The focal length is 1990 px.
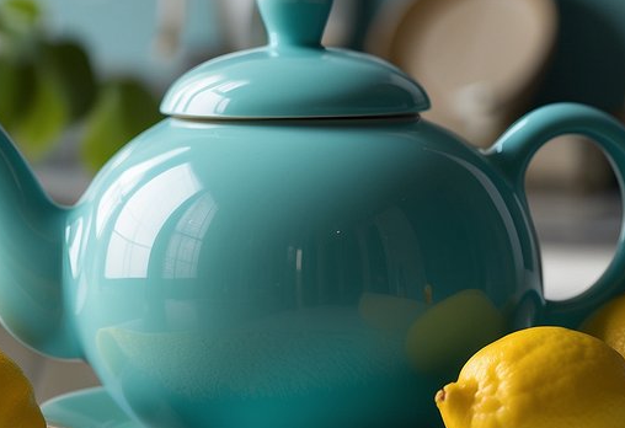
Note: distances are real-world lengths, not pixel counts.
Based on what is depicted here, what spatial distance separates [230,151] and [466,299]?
0.40 feet

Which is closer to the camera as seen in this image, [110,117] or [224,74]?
[224,74]

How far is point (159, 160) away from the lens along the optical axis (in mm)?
876

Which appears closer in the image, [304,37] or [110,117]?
[304,37]

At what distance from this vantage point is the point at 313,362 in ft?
2.78

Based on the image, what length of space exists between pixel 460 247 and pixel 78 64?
77 cm

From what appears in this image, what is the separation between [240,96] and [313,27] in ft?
0.20

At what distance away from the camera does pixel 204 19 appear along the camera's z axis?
3.08 metres

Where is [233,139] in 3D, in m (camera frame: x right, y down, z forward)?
(-0.03, -0.03, 0.87)

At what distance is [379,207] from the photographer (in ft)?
2.78

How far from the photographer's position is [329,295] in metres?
0.84

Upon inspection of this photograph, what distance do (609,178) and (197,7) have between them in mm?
777

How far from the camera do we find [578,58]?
290cm

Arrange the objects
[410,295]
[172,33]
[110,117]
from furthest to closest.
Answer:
1. [172,33]
2. [110,117]
3. [410,295]

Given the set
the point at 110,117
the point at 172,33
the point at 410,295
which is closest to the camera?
the point at 410,295

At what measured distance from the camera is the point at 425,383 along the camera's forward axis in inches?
34.0

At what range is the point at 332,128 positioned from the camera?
0.87 m

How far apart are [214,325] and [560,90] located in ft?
6.96

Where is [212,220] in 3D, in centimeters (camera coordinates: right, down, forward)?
(-4, 0, 85)

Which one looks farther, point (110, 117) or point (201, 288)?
point (110, 117)

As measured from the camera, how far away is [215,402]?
861mm

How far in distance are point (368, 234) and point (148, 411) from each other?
13 cm

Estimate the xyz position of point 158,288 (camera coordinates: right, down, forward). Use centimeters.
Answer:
(-7, 3, 85)
